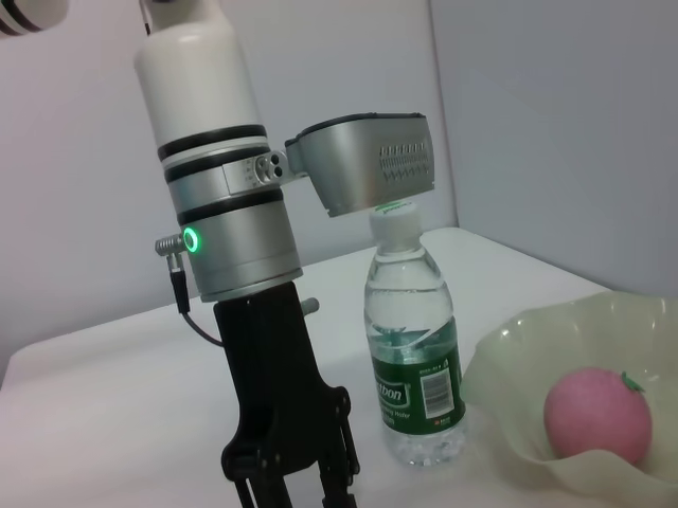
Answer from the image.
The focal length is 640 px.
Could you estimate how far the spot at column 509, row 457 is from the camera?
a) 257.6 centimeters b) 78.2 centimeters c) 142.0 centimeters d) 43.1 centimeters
d)
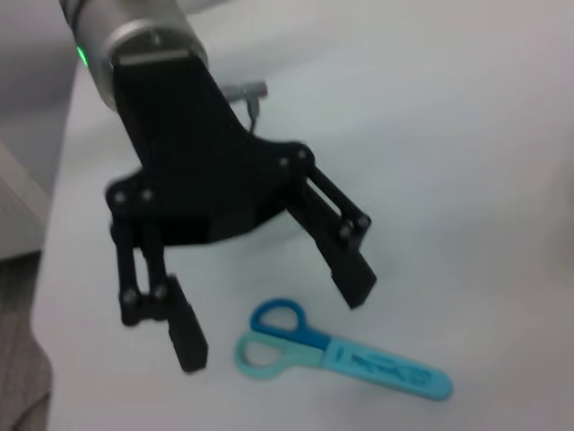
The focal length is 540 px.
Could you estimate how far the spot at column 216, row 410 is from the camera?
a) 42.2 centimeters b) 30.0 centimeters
b)
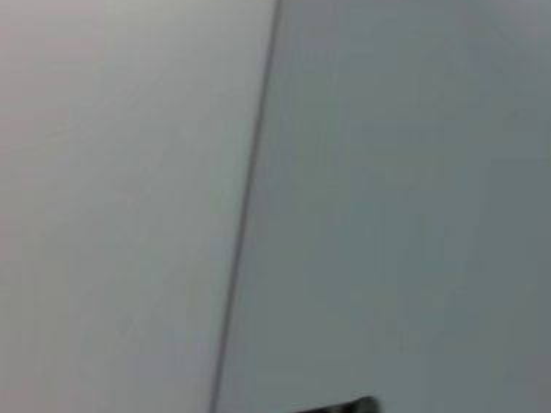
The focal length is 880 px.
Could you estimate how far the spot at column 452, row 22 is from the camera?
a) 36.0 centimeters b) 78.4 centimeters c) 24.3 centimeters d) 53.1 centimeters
b)
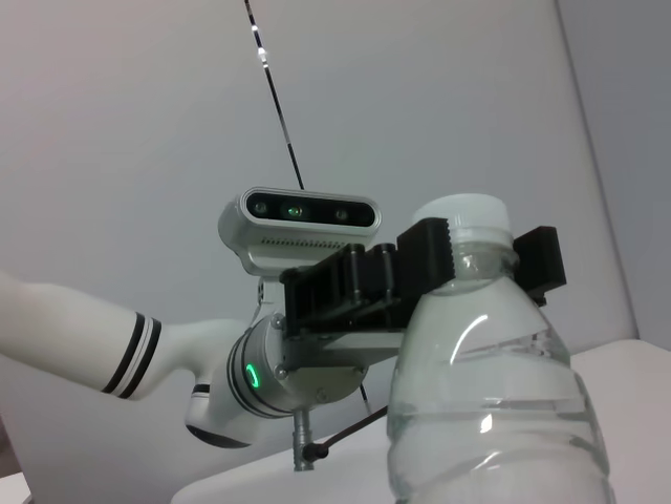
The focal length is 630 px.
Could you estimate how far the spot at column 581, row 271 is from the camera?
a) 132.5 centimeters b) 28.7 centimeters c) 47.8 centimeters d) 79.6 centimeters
d)
